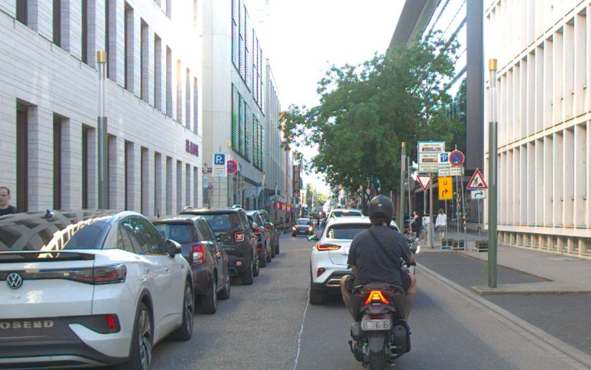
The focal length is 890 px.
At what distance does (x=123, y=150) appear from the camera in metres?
27.7

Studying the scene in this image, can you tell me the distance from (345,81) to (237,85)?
26.6 feet

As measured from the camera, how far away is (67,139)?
2223cm

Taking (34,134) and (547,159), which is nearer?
(34,134)

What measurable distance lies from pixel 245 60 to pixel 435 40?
16169mm

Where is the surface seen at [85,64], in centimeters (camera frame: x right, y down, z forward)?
(-531, -291, 2362)

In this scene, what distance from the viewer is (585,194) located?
87.1ft

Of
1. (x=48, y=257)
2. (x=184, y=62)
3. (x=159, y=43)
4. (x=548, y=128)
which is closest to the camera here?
(x=48, y=257)

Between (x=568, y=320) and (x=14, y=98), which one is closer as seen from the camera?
(x=568, y=320)

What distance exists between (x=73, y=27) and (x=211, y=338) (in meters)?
12.9

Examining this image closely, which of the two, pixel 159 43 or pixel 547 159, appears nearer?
pixel 547 159

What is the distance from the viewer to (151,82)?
106 feet

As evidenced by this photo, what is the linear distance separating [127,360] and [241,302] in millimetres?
7754

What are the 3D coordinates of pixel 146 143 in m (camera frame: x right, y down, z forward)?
(-5.03, -1.33, 31.22)

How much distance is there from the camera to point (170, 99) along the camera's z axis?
36704 mm

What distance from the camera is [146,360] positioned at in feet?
28.7

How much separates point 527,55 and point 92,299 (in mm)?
28333

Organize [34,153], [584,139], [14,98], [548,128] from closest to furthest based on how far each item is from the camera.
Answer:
[14,98] < [34,153] < [584,139] < [548,128]

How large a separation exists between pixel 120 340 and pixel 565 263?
59.8 ft

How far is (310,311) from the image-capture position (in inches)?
567

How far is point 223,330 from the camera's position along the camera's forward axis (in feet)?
40.0

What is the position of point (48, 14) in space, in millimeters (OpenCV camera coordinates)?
(-5405, -3563, 20485)

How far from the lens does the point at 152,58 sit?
106 ft
